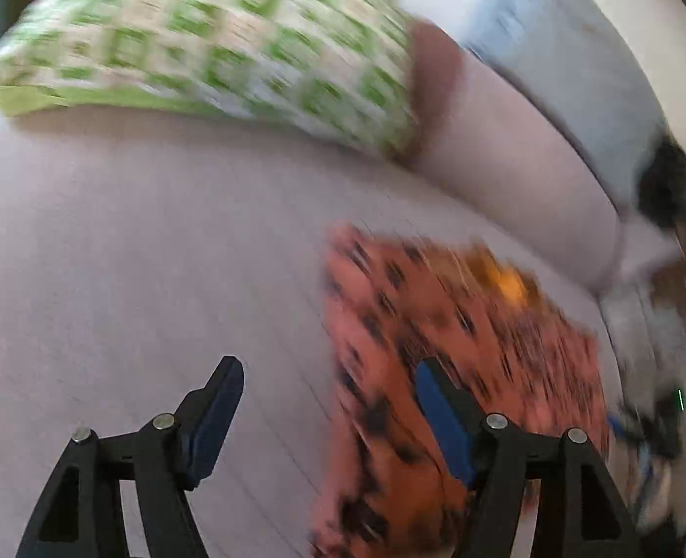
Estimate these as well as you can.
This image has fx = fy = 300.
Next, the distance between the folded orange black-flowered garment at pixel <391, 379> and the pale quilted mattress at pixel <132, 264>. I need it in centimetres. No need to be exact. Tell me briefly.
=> Best guess: 19 cm.
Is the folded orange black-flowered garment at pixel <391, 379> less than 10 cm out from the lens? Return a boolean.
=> false
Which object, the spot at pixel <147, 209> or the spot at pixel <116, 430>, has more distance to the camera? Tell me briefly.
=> The spot at pixel <147, 209> is further away.
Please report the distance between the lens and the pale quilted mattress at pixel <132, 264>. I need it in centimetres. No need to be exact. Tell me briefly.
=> Roughly 16 cm.
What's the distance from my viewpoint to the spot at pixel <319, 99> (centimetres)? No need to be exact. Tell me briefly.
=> The depth is 28 cm.
